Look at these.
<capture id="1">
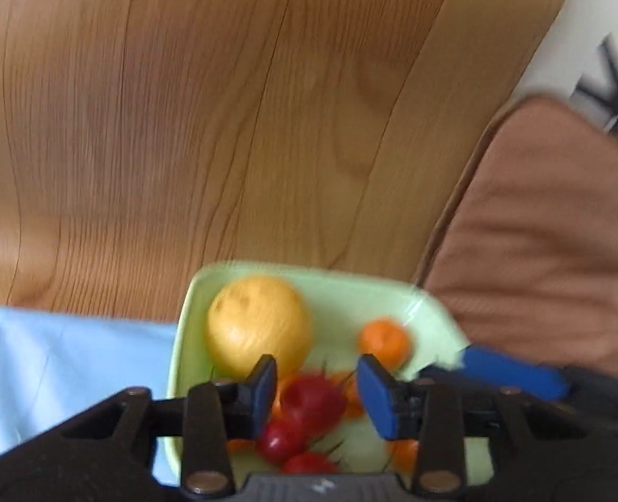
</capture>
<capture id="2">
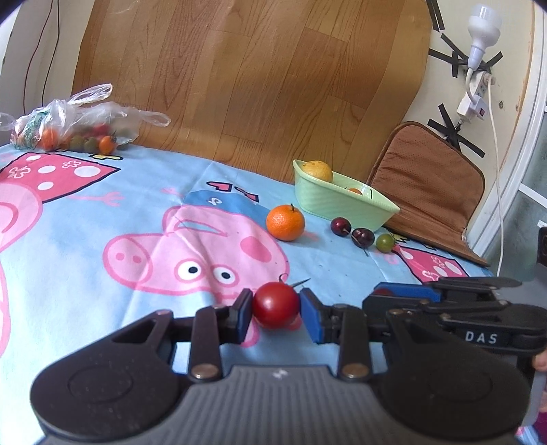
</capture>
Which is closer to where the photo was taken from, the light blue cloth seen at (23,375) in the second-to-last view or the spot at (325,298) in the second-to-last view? The light blue cloth seen at (23,375) in the second-to-last view
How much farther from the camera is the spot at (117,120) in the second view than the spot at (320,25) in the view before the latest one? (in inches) 5.2 inches
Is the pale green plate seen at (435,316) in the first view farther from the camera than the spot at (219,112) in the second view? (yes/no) No
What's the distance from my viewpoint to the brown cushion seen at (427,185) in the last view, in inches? 21.3 inches
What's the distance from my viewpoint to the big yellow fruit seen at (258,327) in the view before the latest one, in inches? 7.8 inches
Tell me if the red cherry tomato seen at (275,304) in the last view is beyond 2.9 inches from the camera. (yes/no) Yes
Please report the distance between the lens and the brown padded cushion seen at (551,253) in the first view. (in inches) 12.8 inches
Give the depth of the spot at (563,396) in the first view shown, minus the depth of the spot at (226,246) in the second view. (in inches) -3.6 inches
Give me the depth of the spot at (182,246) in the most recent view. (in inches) 7.9 inches
